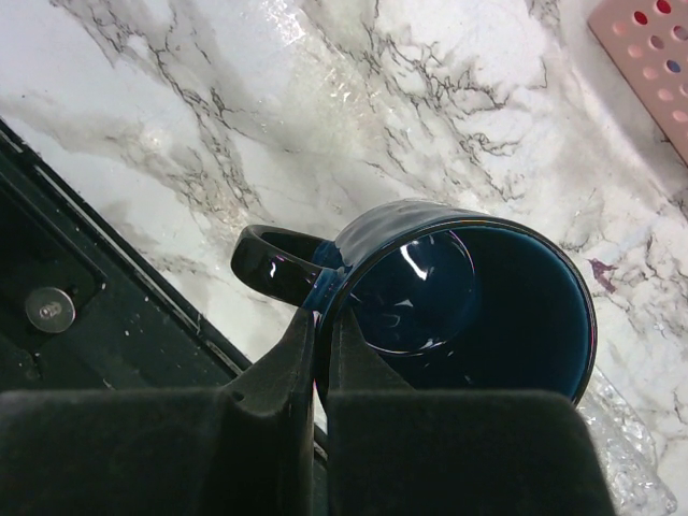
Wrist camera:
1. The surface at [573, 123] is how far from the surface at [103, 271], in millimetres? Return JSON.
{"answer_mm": 304}
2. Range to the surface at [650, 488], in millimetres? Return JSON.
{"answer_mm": 301}
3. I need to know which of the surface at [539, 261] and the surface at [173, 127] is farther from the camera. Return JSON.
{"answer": "surface at [173, 127]"}
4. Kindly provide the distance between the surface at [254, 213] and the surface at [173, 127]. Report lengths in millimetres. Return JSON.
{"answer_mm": 68}
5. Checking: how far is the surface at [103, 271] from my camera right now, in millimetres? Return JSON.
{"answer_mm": 263}
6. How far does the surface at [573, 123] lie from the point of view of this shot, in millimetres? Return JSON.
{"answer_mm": 252}
